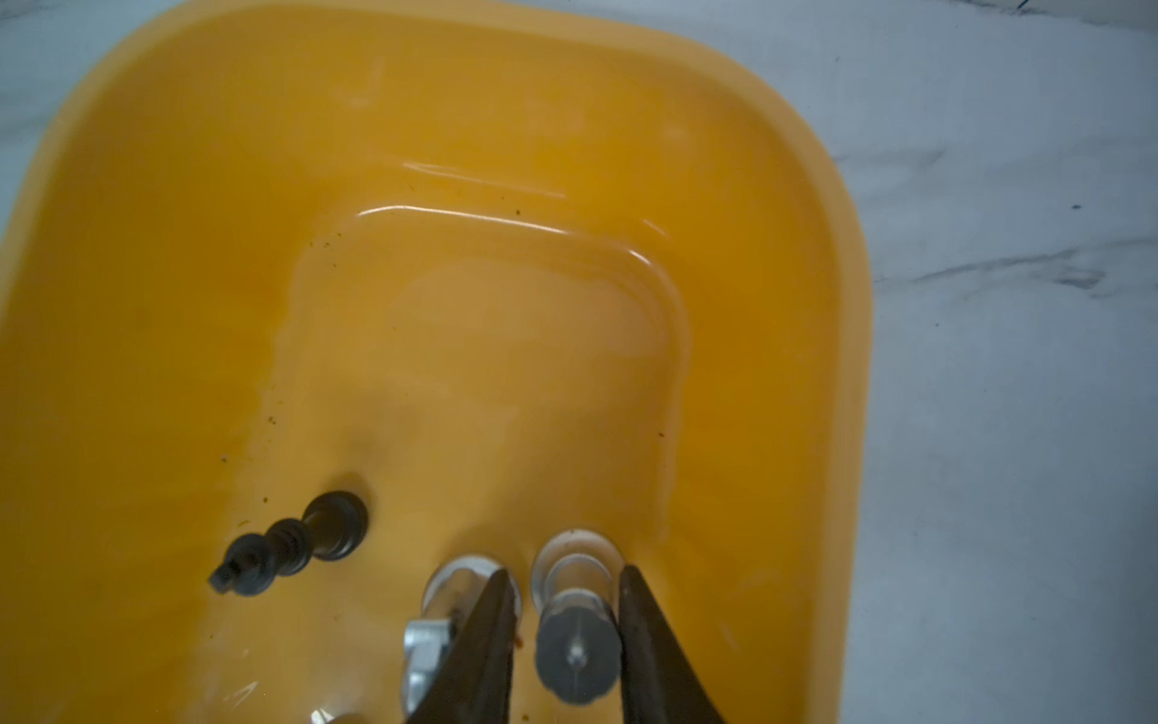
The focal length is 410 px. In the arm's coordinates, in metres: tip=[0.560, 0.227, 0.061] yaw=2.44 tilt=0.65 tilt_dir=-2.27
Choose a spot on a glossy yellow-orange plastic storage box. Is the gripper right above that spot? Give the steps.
Glossy yellow-orange plastic storage box: at (452, 257)
Going straight down, the gripper lands at: (565, 592)
Gap right in the picture ≈ -0.040 m
Gap up in the picture ≈ 0.091 m
Picture right, in the arm's axes = (cos(yaw), sin(yaw)) = (cos(2.44), sin(2.44)) = (-0.764, 0.645)
Picture up, in the arm's axes = (-sin(yaw), cos(yaw)) = (-0.645, -0.764)
Move = gap right × picture right + gap up × picture up = -0.040 × (-0.764, 0.645) + 0.091 × (-0.645, -0.764) = (-0.028, -0.095) m
New position = tip + move = (0.560, 0.227) + (-0.028, -0.095) = (0.532, 0.132) m
Distance to move = √((-0.028)² + (-0.095)²) = 0.099 m
Lined up (within 0.02 m)? 0.099 ≥ 0.02, so no
